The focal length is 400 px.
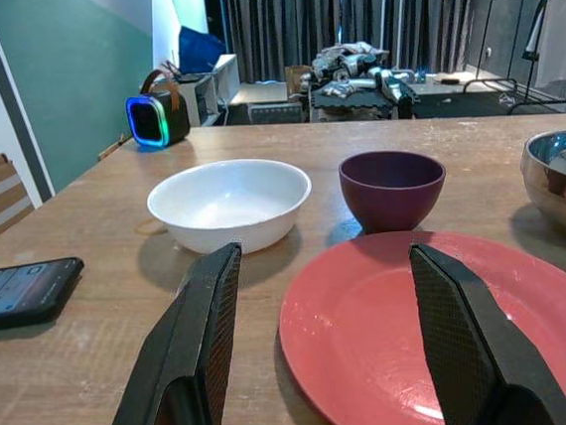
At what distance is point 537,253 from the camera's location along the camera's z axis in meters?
0.34

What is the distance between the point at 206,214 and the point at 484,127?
517 millimetres

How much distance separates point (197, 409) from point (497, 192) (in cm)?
45.9

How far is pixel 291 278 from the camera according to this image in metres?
0.33

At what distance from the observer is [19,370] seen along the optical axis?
268 mm

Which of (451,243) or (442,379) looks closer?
(442,379)

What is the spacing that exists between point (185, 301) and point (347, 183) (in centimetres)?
30.4

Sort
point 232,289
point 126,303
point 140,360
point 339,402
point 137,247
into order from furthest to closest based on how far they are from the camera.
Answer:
point 137,247, point 126,303, point 339,402, point 232,289, point 140,360

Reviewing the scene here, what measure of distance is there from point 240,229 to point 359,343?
5.17 inches

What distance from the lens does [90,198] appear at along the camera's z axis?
52.0 cm

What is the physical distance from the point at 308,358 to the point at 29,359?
0.625 ft

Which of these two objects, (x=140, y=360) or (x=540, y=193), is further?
(x=540, y=193)

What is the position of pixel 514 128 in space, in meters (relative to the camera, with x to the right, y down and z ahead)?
(0.384, -0.139, 0.665)

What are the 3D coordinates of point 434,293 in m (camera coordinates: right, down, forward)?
(0.034, 0.018, 0.092)

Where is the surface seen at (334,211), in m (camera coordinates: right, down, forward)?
(0.054, -0.002, 0.429)

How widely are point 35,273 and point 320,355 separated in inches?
10.01

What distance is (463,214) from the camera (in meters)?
0.40

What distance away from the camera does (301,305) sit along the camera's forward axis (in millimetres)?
289

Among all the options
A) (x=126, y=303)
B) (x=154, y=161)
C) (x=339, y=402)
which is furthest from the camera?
(x=154, y=161)

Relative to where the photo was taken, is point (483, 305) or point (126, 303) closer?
point (483, 305)

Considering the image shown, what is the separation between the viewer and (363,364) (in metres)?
0.24

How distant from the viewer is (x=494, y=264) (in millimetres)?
313

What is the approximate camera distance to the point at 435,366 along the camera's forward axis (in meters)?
0.09
